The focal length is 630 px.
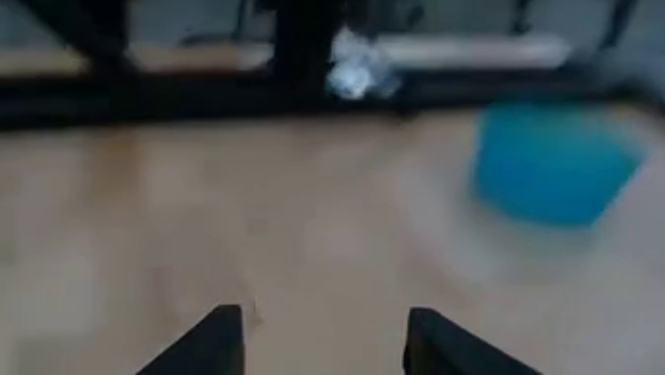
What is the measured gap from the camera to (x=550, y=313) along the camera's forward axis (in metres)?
0.406

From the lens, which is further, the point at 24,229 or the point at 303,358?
the point at 24,229

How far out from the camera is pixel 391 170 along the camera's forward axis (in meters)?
0.539

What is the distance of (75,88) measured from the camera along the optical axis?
542mm

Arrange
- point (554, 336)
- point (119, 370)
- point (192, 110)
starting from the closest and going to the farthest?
1. point (119, 370)
2. point (554, 336)
3. point (192, 110)

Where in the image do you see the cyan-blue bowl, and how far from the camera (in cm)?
[554, 159], 48.0 cm

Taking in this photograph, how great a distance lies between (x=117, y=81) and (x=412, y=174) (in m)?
0.257

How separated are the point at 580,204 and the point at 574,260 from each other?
0.047 meters

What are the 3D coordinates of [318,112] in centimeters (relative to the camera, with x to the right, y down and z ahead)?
(-1.5, -6.9, 60.3)

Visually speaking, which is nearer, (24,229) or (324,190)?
(24,229)

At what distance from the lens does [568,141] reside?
509 millimetres

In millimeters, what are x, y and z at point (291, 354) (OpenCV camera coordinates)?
(-23, 91, 340)

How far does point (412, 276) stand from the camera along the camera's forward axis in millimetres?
416

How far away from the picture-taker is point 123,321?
34.1 cm

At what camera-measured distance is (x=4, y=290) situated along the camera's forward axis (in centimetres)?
34.8

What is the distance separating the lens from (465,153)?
0.589m

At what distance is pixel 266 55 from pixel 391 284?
0.314 meters

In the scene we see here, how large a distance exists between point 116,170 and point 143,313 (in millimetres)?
167
